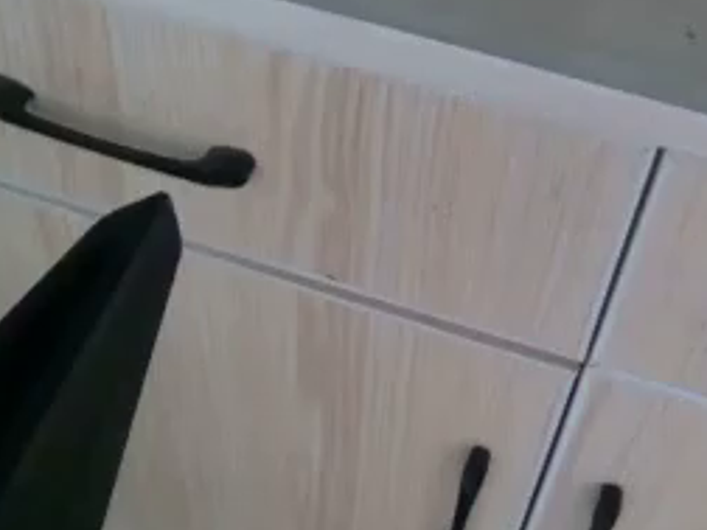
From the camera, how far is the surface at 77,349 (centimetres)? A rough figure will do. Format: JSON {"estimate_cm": 10}
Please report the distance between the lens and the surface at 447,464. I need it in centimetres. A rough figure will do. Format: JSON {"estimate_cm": 44}
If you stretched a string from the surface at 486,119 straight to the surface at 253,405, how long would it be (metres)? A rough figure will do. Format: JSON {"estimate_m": 0.22}
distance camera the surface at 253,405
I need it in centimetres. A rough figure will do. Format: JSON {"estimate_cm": 46}
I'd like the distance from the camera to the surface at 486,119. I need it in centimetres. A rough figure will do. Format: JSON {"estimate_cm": 29}
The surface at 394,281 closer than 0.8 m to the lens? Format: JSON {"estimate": true}
